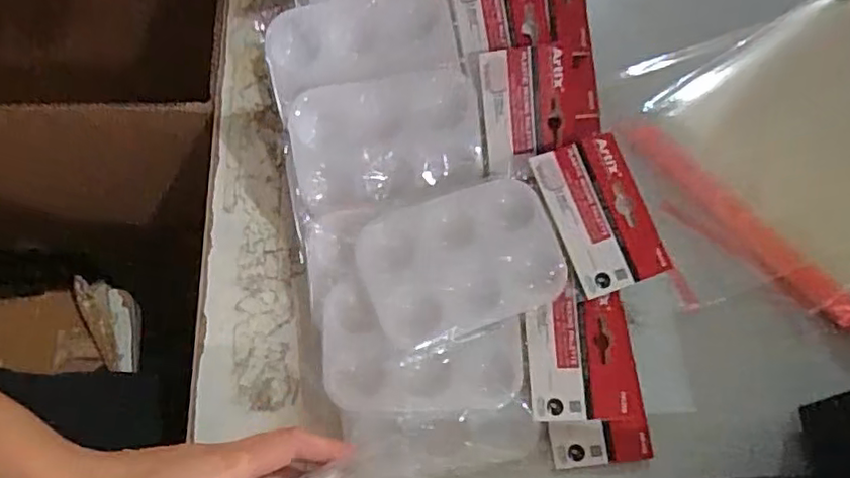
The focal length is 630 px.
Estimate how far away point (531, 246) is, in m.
0.396
